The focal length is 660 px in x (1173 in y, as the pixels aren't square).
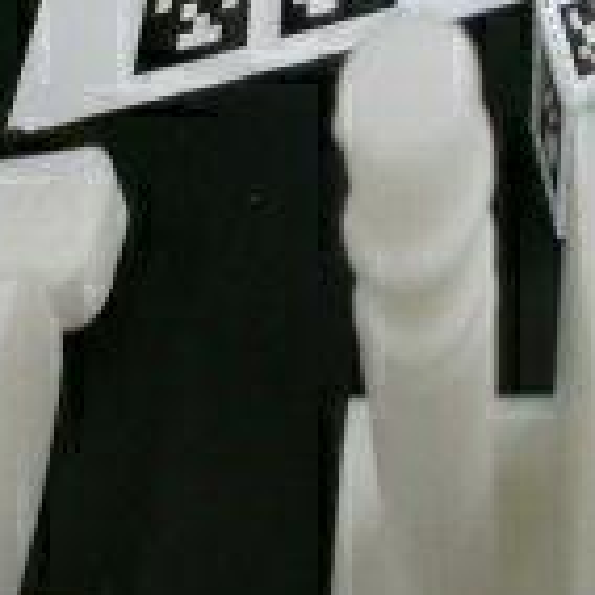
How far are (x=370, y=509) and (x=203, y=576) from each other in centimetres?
8.3

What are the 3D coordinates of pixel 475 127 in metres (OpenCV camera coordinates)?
(0.017, -0.009, 0.063)

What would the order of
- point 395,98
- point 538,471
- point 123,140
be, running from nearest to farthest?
1. point 395,98
2. point 538,471
3. point 123,140

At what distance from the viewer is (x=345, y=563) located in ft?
0.338

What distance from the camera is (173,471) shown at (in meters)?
0.193

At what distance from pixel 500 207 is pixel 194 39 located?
0.443 feet

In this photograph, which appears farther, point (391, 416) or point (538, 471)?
point (538, 471)

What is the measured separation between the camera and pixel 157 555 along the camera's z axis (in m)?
0.183

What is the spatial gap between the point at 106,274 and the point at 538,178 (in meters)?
0.136

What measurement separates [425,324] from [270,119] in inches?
7.17

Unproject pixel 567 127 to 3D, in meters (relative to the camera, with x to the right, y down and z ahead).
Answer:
(0.073, -0.026, 0.174)

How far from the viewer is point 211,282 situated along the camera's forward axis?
220mm

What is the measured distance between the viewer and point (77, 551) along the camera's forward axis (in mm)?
190

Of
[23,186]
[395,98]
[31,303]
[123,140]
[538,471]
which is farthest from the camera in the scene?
[123,140]

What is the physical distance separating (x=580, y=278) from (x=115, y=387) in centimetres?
16.2

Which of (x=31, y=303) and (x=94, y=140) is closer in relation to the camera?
(x=31, y=303)

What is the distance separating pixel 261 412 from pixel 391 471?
0.113 metres

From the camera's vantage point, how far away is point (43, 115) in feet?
0.910

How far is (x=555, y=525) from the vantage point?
0.311ft

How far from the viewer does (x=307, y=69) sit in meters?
0.252

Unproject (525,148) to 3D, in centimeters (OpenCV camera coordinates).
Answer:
(7.4, -2.7, 21.1)

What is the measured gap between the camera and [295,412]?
0.626ft

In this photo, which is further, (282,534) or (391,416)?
(282,534)
